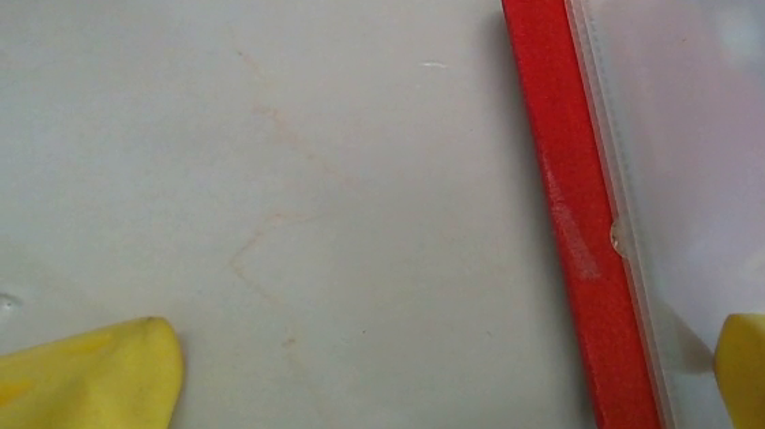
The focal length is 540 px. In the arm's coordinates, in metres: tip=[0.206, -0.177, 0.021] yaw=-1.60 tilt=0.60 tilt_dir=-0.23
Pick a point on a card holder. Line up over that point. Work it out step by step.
Card holder: at (726, 63)
Spot straight below the gripper: (440, 335)
Gap right in the picture: about 0.056 m
Gap up in the picture: about 0.052 m
Picture right, in the arm's axes = (cos(yaw), sin(yaw)) = (cos(-1.60), sin(-1.60)) = (-0.029, -1.000)
Picture up, in the arm's axes = (-sin(yaw), cos(yaw)) = (1.000, -0.029)
Move = gap right * picture right + gap up * picture up = 0.056 * (-0.029, -1.000) + 0.052 * (1.000, -0.029) = (0.050, -0.058) m
New position = tip + move = (0.206, -0.177) + (0.050, -0.058) = (0.256, -0.235) m
Length of the move = sqrt(0.050^2 + (-0.058)^2) = 0.077 m
Lined up to begin with (within 0.02 m)? 0.077 >= 0.02, so no
